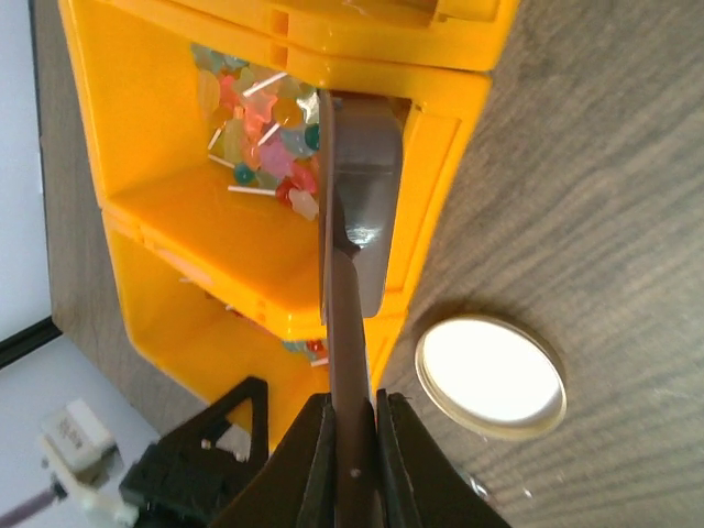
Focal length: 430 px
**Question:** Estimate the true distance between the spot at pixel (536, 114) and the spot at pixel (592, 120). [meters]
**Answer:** 0.021 m

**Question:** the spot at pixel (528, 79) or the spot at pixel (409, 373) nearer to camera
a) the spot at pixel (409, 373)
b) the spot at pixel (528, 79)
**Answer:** b)

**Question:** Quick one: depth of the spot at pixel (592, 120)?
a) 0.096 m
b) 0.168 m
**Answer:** b)

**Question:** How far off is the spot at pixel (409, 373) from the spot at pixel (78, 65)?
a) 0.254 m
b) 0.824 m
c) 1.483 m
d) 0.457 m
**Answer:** a)

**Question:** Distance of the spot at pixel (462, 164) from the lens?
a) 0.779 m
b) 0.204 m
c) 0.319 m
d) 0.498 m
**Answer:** b)

